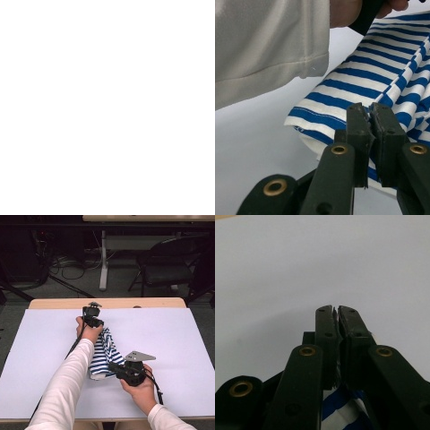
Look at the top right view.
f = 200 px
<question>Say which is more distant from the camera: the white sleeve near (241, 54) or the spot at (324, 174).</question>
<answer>The white sleeve near (241, 54).</answer>
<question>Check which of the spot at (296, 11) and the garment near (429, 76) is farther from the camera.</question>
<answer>The garment near (429, 76).</answer>
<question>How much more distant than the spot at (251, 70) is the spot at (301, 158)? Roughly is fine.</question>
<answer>Roughly 55 mm.</answer>
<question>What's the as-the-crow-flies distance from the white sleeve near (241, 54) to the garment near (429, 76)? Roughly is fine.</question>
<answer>Roughly 142 mm.</answer>
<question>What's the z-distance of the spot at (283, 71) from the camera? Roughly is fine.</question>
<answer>Roughly 143 mm.</answer>
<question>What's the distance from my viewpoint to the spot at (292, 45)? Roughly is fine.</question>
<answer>Roughly 136 mm.</answer>
